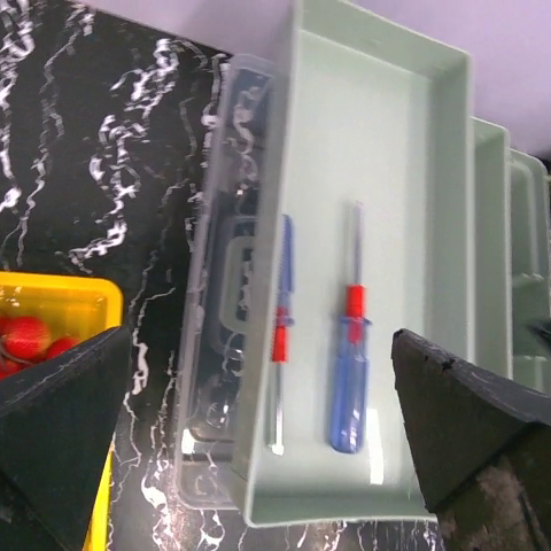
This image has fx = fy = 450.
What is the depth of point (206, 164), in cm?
53.1
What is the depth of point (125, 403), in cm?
45.5
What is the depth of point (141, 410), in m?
0.460
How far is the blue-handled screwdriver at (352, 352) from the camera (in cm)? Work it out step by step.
True span: about 16.8 cm
Endpoints: (345, 452), (362, 232)
Span in the image = sqrt((362 - 345)^2 + (452 - 232)^2) = 221 px
Depth = focal length * true span / span in the image = 450 * 16.8 / 221 = 34.2 cm
